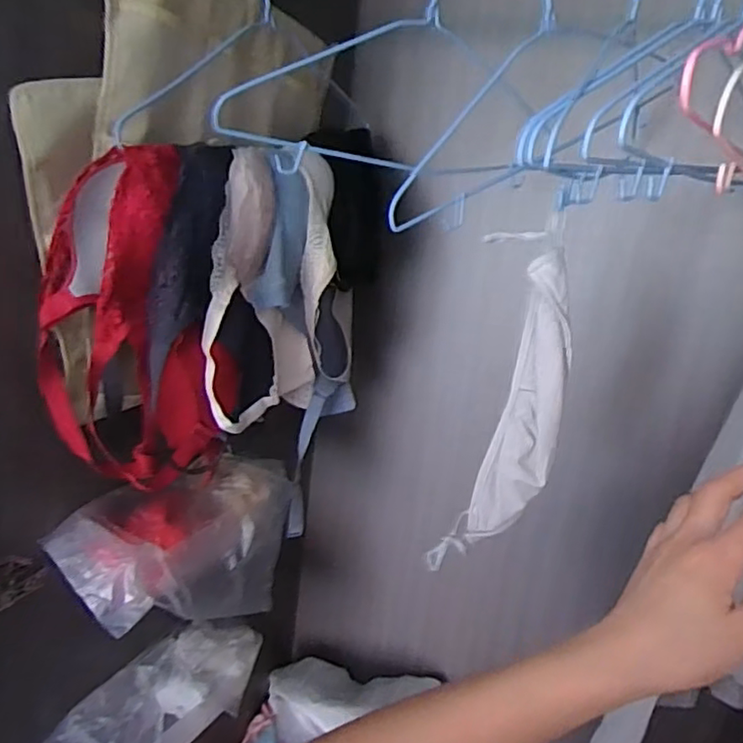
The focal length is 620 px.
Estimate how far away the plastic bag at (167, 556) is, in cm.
69.8
